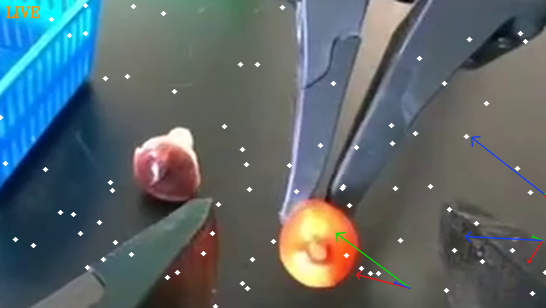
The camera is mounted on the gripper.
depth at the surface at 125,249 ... 8.1 centimetres.
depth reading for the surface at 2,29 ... 29.7 centimetres.
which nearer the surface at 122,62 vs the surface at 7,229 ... The surface at 7,229.
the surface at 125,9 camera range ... 34.2 centimetres.
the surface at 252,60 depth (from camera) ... 31.9 centimetres.
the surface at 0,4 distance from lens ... 28.8 centimetres.
